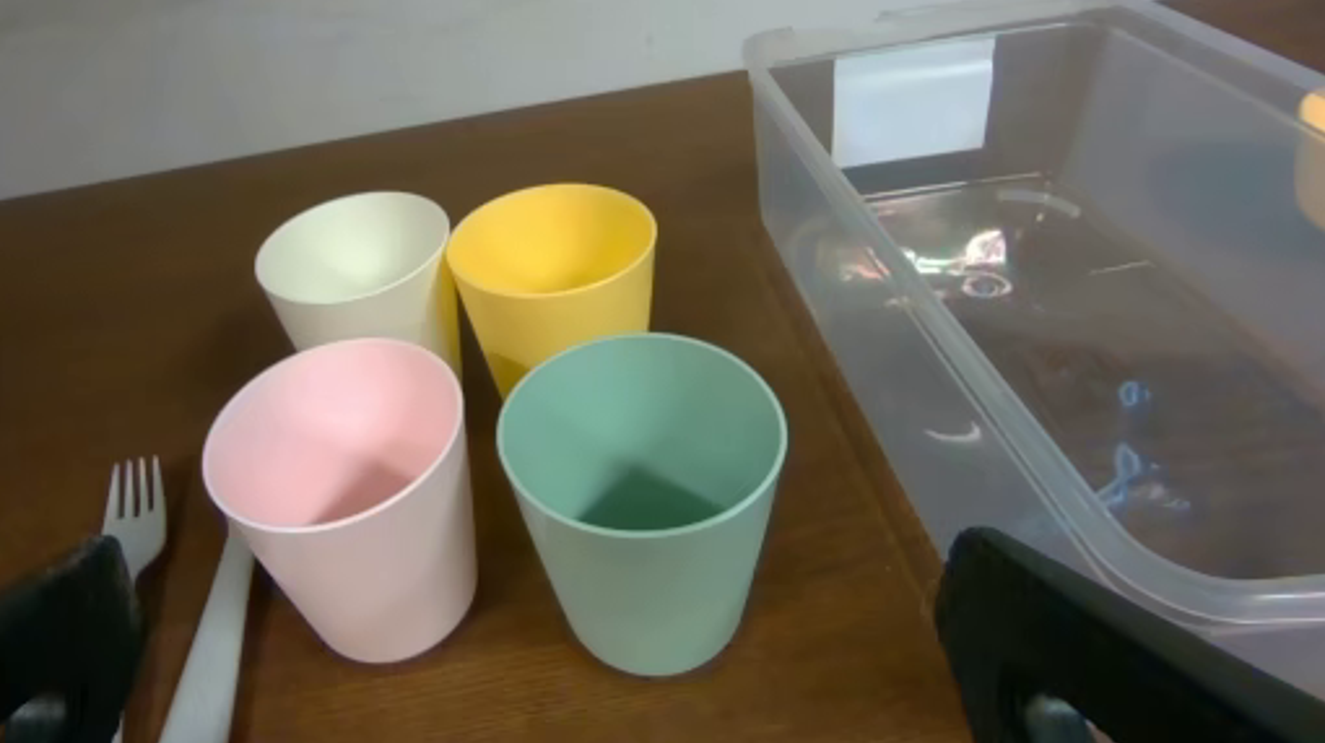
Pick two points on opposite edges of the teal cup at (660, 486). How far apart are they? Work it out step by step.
Physical size ~ 10.0 cm
Edge pixels: (603, 338), (724, 648)
Size in the image = sqrt((724 - 603)**2 + (648 - 338)**2) = 333 px
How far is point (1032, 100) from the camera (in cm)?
42.9
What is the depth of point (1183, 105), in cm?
35.9
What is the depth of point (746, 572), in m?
0.233
